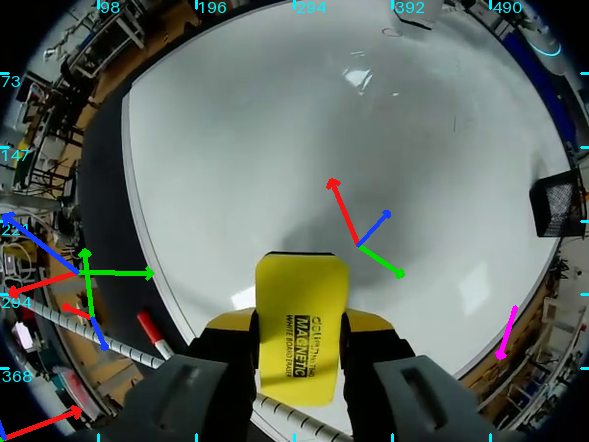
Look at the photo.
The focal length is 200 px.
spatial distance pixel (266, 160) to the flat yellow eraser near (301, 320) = 12.1 centimetres
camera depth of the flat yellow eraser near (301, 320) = 9.1 centimetres
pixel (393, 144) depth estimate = 15.0 centimetres
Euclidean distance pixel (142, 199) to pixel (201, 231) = 8.7 centimetres
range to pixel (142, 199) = 16.9 centimetres
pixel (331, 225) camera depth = 15.1 centimetres
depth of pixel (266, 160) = 15.9 centimetres
